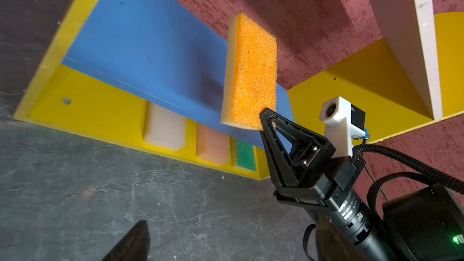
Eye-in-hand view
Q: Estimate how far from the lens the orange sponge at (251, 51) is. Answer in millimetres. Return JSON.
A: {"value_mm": 245}
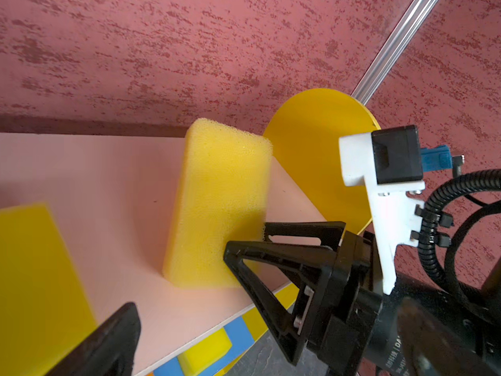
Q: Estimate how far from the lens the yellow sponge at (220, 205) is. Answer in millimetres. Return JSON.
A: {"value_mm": 191}
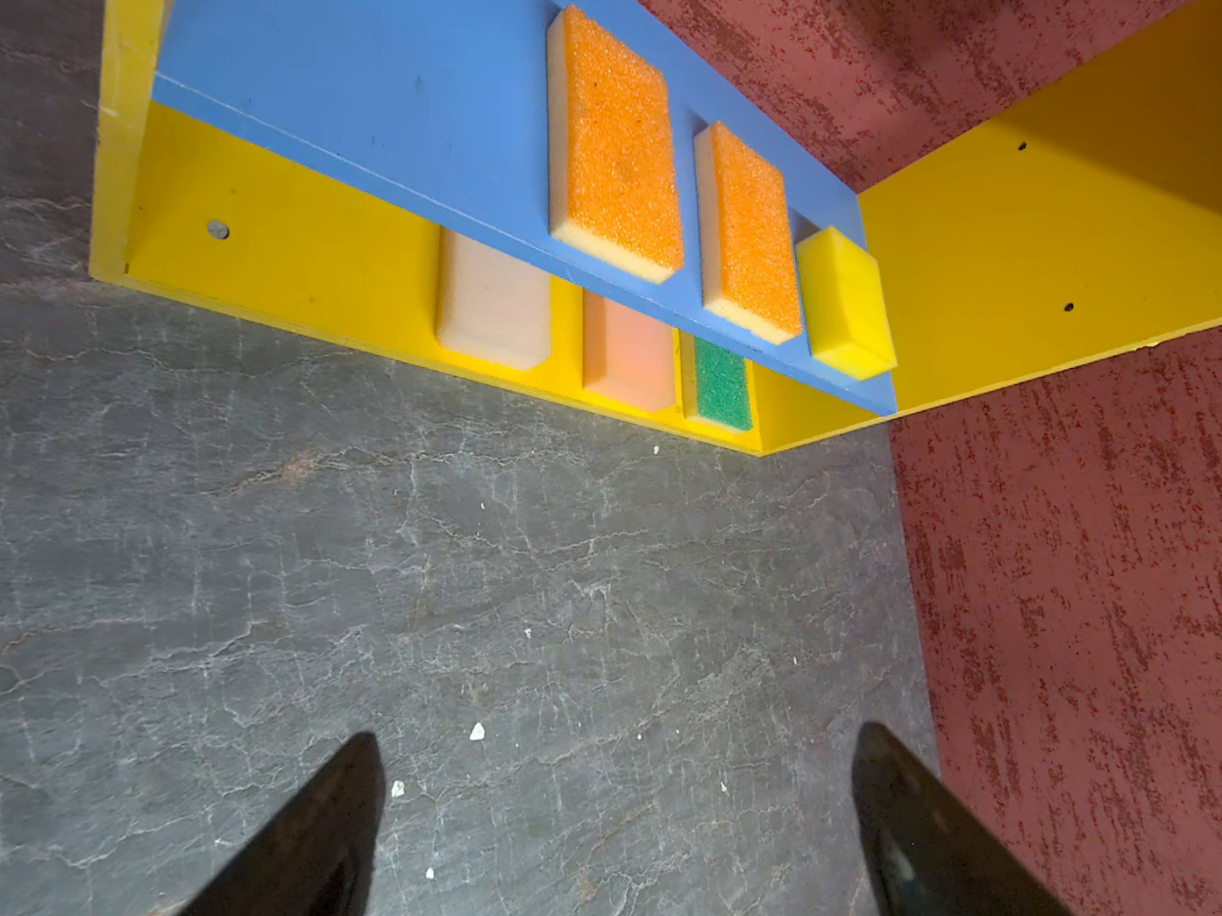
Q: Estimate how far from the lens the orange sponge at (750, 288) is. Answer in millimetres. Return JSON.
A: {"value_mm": 340}
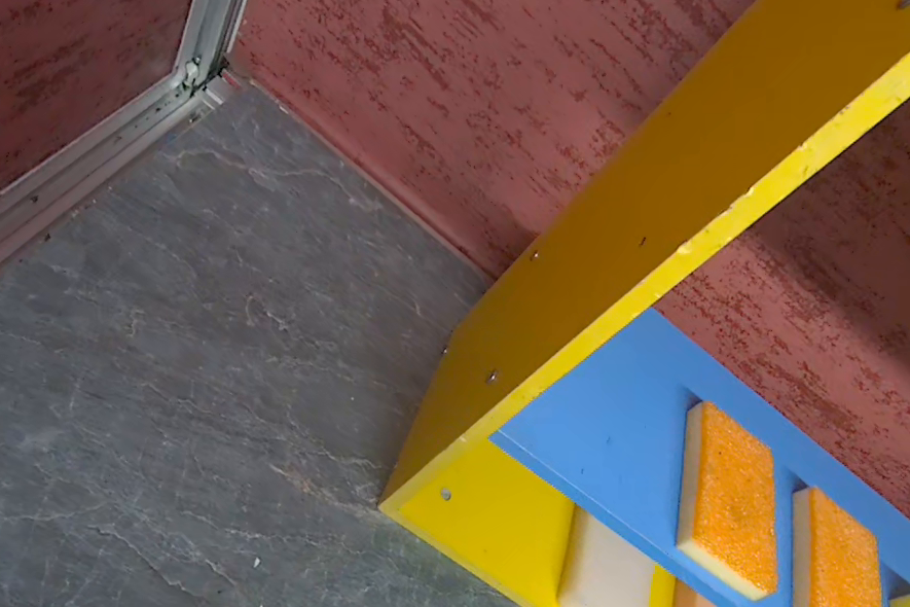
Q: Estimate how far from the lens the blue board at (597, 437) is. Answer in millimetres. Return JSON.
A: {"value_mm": 460}
